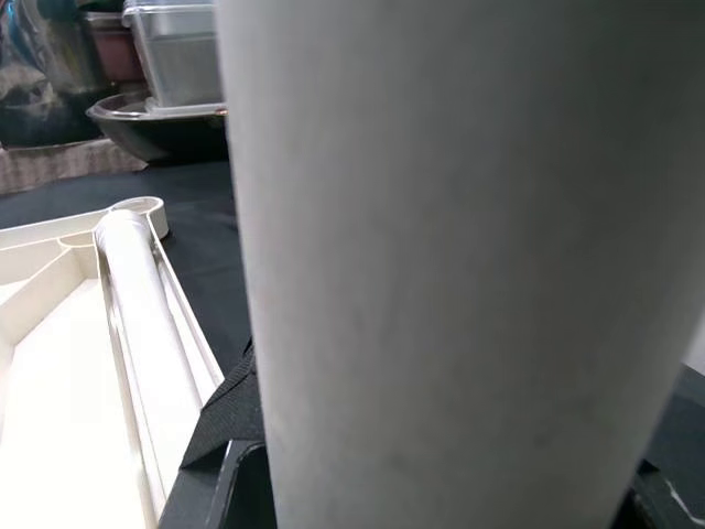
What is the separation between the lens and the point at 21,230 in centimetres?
44.4

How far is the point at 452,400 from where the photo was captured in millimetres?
51

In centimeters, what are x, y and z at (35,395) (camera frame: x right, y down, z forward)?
(-19.1, 8.1, 26.8)

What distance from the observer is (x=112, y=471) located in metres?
0.217

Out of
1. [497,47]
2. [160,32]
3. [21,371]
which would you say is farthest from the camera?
[160,32]

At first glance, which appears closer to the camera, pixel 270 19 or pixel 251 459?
pixel 270 19

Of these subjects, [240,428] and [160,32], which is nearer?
[240,428]

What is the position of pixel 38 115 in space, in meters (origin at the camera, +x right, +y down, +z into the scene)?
(-0.629, -0.287, 0.891)

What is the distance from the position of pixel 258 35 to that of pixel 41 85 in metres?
1.088

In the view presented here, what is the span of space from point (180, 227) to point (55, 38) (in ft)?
2.289

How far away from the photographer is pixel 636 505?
0.201 feet

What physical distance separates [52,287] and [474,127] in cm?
42.0

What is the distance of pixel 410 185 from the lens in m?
0.044

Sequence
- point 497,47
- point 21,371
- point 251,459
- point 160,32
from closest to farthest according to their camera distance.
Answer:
1. point 497,47
2. point 251,459
3. point 21,371
4. point 160,32

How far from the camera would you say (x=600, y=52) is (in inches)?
1.55

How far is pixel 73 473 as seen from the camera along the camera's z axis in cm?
21.9

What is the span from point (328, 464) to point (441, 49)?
0.051 meters

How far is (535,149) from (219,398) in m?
0.062

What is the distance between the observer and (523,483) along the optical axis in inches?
2.21

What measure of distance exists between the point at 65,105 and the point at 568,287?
1111 mm

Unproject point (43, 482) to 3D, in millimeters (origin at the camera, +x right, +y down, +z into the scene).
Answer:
(-149, 107, 216)

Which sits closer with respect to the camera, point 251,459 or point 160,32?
point 251,459

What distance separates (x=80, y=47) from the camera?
91.6 cm
